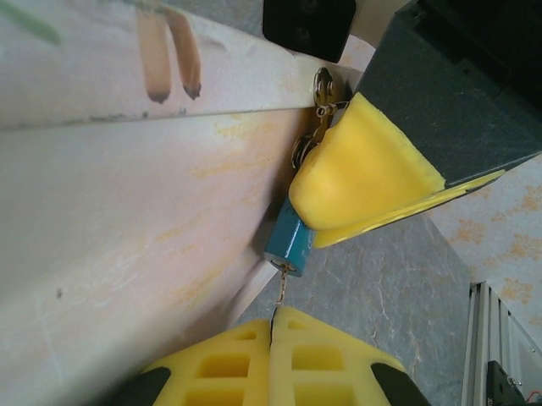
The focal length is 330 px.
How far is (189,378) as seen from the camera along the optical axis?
0.201 ft

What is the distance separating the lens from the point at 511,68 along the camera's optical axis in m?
0.10

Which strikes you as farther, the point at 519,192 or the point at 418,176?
the point at 519,192

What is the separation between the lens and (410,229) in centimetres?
56.2

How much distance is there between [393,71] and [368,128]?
20mm

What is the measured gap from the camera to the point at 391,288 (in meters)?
0.43

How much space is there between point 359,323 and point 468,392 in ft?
0.67

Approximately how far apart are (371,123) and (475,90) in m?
0.03

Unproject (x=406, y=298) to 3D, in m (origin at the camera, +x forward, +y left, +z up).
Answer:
(0.439, -0.186, -0.125)

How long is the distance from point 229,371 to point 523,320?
0.80 m

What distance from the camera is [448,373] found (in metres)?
0.41

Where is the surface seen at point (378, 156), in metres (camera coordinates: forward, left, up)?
(0.091, -0.030, 0.013)

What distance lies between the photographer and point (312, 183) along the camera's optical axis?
0.10 m

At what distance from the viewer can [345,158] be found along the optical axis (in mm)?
94

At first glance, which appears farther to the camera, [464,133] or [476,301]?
[476,301]

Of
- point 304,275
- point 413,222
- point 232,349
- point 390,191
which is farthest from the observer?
point 413,222

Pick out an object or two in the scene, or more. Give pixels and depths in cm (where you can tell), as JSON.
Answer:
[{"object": "pink box", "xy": [128, 219]}, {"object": "thin tan key", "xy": [279, 289]}, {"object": "small teal padlock", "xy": [288, 241], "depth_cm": 9.7}]

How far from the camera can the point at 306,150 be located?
0.334 feet
